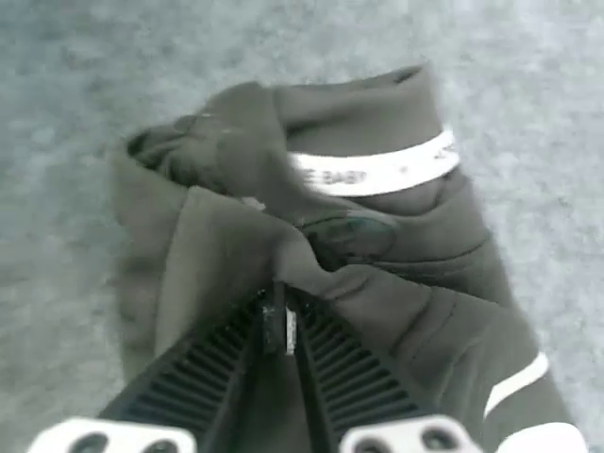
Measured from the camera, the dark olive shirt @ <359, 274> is 12.6cm away.
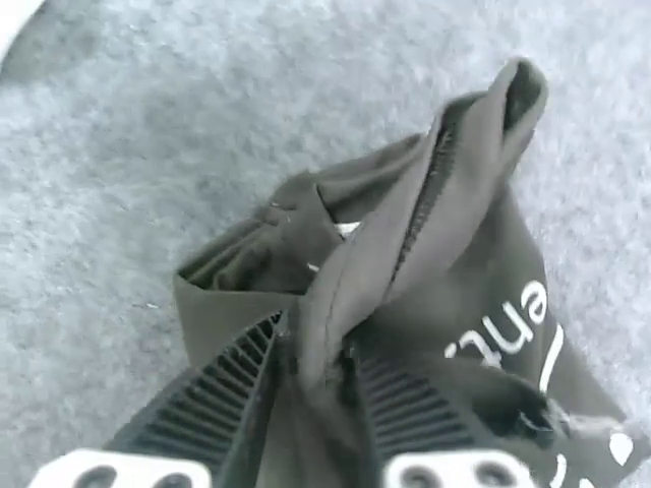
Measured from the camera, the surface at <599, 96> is 21.3cm away.
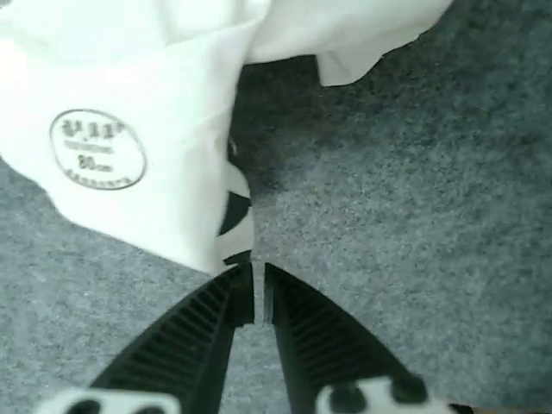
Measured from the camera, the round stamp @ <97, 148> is 10.3cm away.
